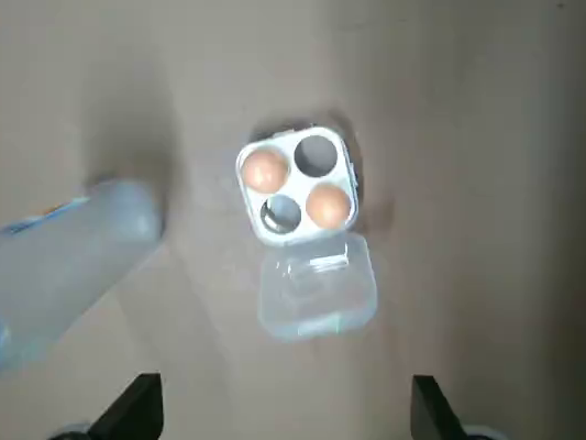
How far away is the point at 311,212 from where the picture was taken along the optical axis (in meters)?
0.405

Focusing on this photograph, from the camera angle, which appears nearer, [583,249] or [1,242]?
[1,242]

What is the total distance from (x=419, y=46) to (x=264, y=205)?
206 millimetres

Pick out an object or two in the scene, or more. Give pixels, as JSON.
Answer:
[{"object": "clear bottle", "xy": [57, 265]}, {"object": "clear plastic four-cup carton", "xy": [295, 188]}]

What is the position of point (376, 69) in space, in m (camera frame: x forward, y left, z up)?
(0.404, -0.079, 0.140)

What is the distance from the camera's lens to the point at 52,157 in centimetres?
45.1

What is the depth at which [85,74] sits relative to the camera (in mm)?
426

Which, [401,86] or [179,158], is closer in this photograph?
[401,86]

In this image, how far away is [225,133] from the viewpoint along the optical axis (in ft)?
1.417

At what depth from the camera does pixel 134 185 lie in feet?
1.469

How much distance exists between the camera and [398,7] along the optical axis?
388 millimetres

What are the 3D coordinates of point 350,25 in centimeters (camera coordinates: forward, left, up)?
(39.6, -5.3, 17.7)

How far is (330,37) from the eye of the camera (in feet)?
1.312

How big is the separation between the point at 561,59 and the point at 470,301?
0.255 m

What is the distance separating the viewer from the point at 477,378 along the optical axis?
48.6 cm

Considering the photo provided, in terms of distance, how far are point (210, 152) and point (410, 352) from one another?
1.036 feet

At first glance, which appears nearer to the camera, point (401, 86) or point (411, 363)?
point (401, 86)

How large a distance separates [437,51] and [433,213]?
156 millimetres
